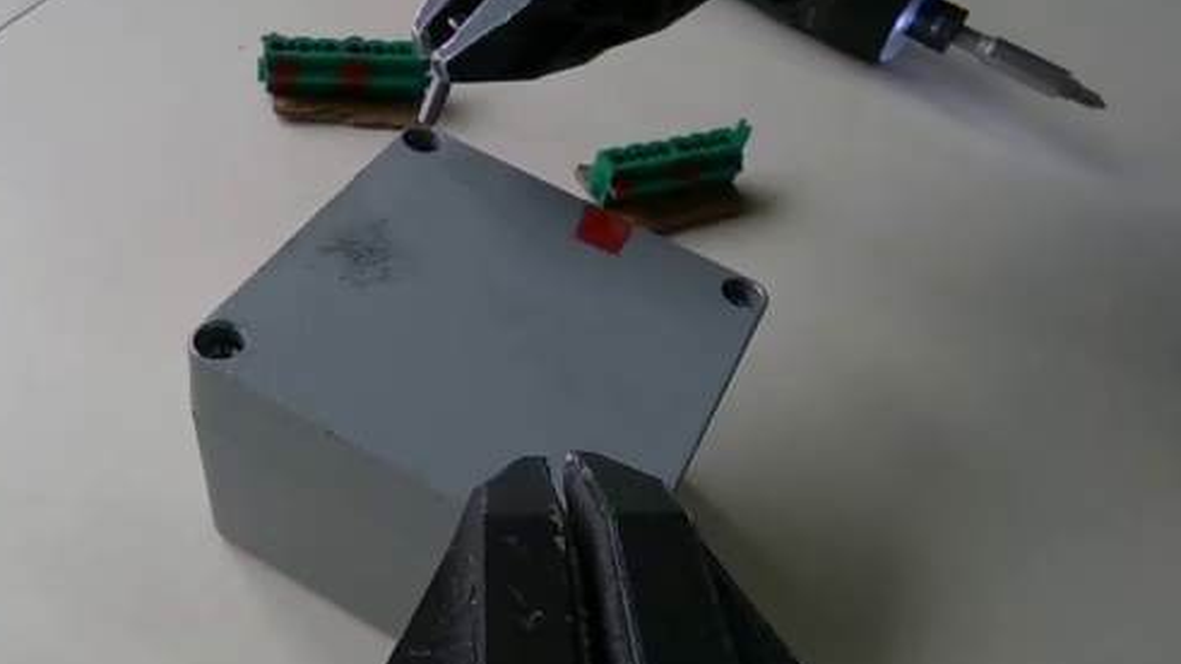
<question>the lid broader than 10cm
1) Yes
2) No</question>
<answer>2</answer>
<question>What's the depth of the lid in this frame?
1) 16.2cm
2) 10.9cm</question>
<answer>1</answer>
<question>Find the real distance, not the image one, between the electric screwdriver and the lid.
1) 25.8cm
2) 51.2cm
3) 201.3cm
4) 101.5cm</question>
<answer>1</answer>
